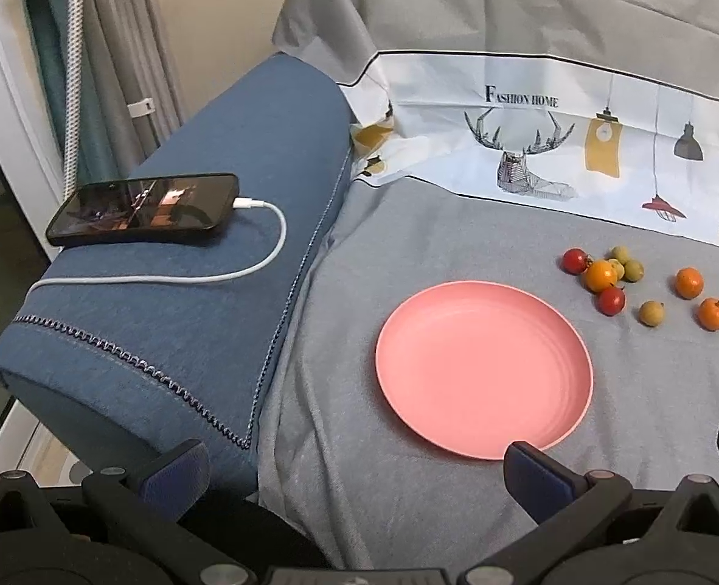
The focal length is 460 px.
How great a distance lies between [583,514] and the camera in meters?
0.073

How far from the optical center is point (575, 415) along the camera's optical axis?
338 millimetres

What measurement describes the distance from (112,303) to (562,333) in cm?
38.7

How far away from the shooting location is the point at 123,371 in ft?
0.789

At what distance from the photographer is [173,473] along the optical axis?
4.27 inches

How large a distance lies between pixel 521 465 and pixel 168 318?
0.768 ft

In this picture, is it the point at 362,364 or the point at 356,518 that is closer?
the point at 356,518

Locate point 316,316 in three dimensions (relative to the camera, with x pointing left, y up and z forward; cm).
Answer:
(4.0, -2.3, 42.4)

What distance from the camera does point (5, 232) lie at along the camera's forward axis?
2.818ft

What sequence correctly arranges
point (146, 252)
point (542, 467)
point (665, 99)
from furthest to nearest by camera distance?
point (665, 99), point (146, 252), point (542, 467)

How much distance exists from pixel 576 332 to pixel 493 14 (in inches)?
20.00

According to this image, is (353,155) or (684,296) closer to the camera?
(684,296)

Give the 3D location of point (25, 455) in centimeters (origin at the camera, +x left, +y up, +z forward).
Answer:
(80.0, -36.3, 80.7)

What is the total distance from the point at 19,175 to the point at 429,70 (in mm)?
899

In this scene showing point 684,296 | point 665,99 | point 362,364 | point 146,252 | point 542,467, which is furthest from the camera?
point 665,99

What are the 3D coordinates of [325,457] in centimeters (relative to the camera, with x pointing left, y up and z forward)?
(2.5, -12.3, 32.2)

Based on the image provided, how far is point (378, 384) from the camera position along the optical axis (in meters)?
0.387

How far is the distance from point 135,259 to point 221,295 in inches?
2.74

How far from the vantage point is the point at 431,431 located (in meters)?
0.349

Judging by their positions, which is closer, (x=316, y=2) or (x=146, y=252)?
(x=146, y=252)

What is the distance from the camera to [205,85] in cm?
96.6

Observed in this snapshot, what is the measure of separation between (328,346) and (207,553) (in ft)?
1.131

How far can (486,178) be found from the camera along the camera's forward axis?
0.634 m
